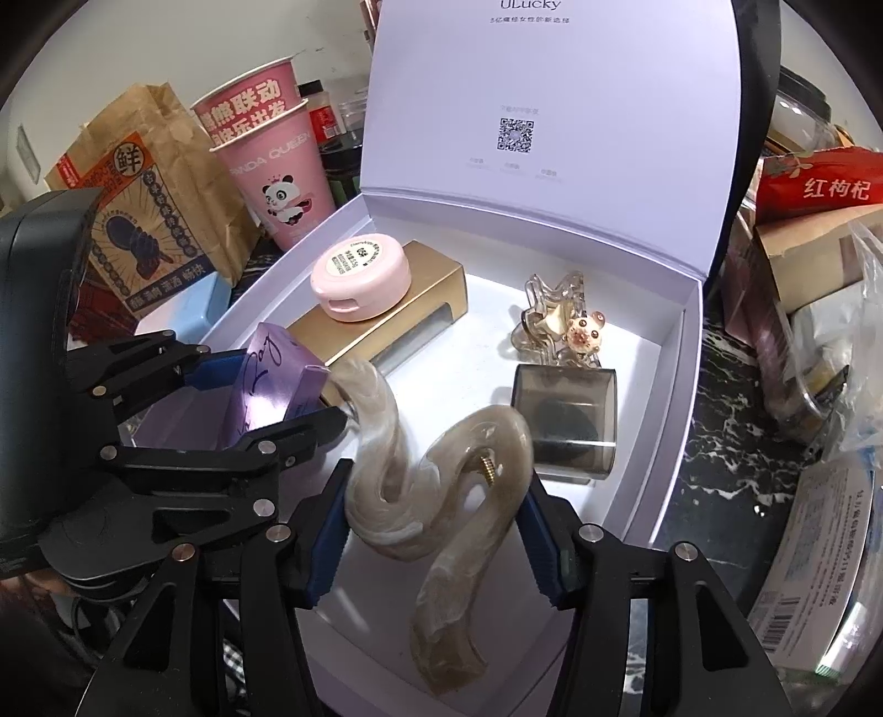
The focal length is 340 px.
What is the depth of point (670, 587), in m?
0.052
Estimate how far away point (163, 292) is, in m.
0.259
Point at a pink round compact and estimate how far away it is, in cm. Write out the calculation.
Pixel: (363, 274)
Edges: (317, 297), (406, 257)
Size in pixels = sqrt((406 - 317)^2 + (297 - 257)^2) = 98 px
Actual size ≈ 4.6 cm
Depth = focal length * actual size / size in pixels = 340 * 4.6 / 98 = 16.0 cm
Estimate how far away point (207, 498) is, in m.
0.084
